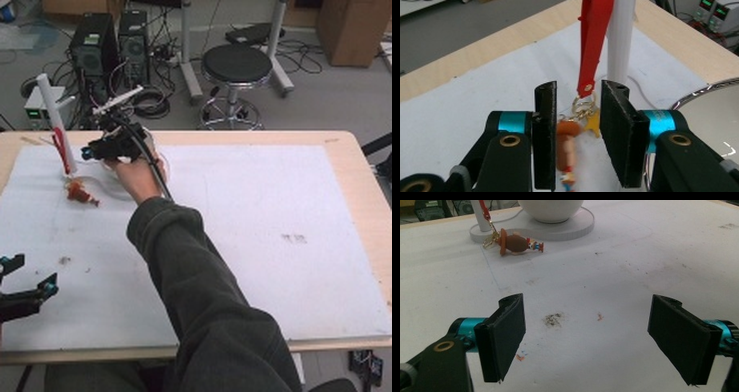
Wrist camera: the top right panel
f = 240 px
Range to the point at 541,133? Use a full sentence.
Measured from the camera, the point at 541,133 is 8.1 cm away.
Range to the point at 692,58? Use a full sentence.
Measured from the camera, the point at 692,58 is 30.8 cm away.
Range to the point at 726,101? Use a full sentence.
Measured from the camera, the point at 726,101 is 17.3 cm away.
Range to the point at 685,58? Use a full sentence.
Measured from the camera, the point at 685,58 is 31.0 cm away.
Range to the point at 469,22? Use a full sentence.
Measured from the camera, the point at 469,22 is 148.3 cm away.
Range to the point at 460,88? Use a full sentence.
Measured from the camera, the point at 460,88 is 32.3 cm away.
